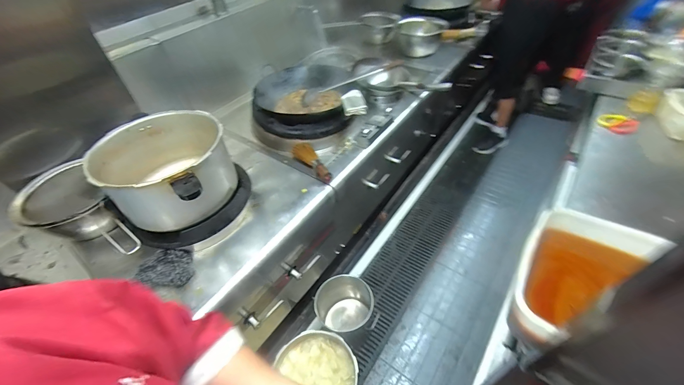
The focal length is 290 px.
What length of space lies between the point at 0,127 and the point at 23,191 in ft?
1.232

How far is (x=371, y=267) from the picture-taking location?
5.490 feet

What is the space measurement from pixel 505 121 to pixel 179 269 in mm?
2484

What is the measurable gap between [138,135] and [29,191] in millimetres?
390

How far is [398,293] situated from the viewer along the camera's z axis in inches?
63.40

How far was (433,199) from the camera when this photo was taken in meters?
2.019

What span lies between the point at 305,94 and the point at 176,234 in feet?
2.912

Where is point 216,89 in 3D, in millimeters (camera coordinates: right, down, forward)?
(-597, -489, 1398)

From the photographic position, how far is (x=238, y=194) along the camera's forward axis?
0.885 meters

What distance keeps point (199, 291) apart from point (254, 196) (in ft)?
1.137

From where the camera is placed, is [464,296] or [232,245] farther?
[464,296]

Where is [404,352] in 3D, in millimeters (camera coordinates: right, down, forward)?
(297, 755, 1385)

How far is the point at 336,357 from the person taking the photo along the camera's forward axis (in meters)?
1.246

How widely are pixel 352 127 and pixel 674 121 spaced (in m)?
1.160

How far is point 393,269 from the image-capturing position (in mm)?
1695

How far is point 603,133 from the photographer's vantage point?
3.528 ft

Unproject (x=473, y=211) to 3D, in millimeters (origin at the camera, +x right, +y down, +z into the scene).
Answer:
(847, 121, 1891)

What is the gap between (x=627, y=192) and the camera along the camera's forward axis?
934 mm

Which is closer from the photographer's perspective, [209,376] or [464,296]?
[209,376]

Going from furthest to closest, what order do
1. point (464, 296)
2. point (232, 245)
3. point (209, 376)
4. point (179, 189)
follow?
point (464, 296) → point (232, 245) → point (179, 189) → point (209, 376)

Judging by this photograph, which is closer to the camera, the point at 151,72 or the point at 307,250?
the point at 307,250

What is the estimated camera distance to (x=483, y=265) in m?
1.648

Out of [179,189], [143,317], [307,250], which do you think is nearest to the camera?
[143,317]
